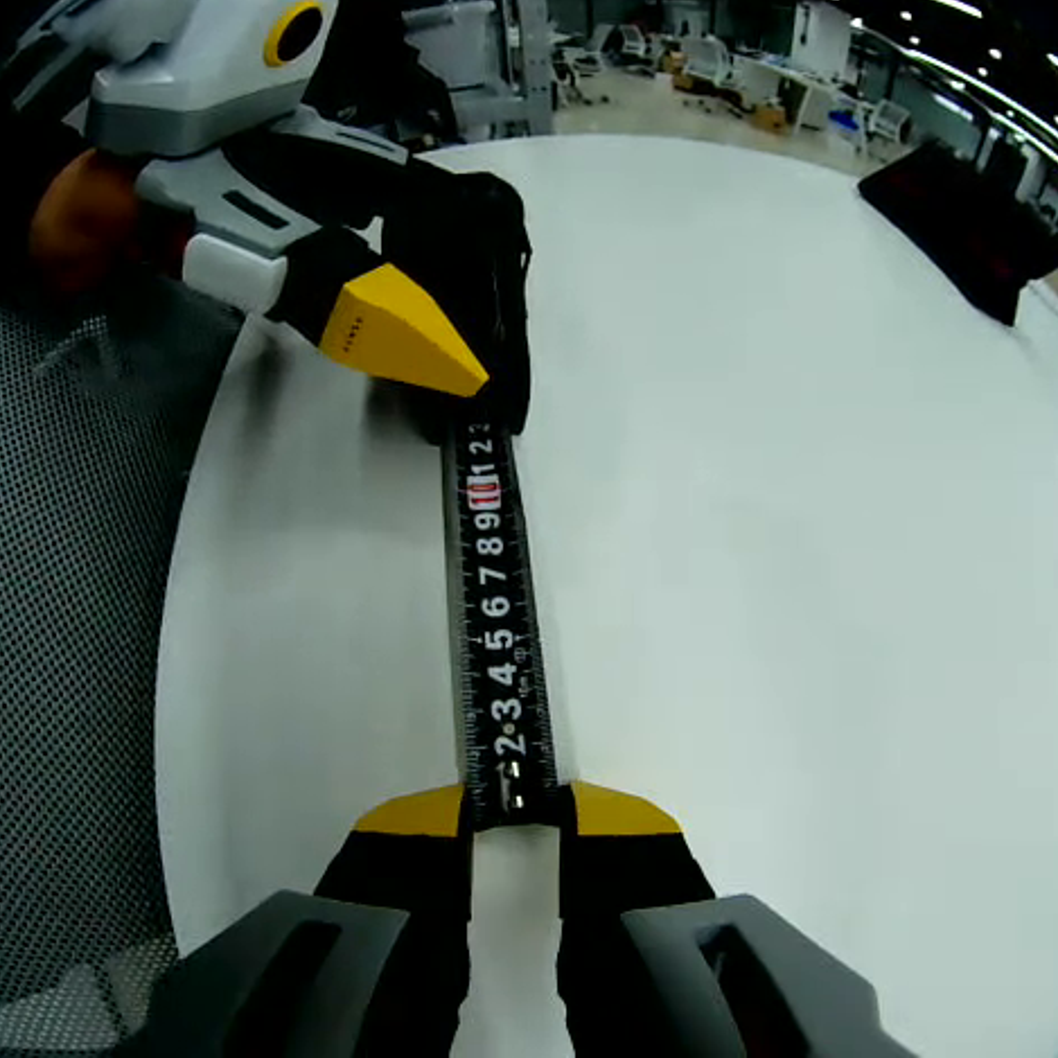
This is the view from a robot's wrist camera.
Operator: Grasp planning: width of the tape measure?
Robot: It measures about 2.4 cm.
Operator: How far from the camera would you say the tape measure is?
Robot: Approximately 10.8 cm.
